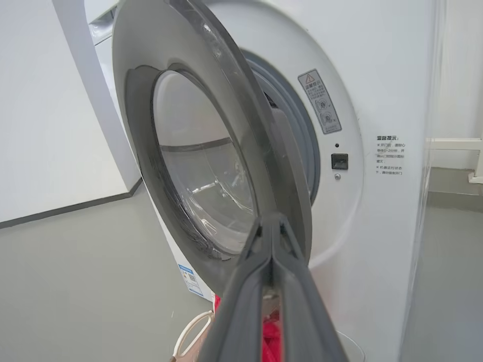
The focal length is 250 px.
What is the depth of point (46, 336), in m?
0.727
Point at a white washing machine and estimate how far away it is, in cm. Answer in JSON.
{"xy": [275, 89], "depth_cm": 33.5}
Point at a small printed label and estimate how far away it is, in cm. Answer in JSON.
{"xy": [311, 82], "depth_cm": 30.8}
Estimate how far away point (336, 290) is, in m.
0.408
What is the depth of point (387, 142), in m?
0.274
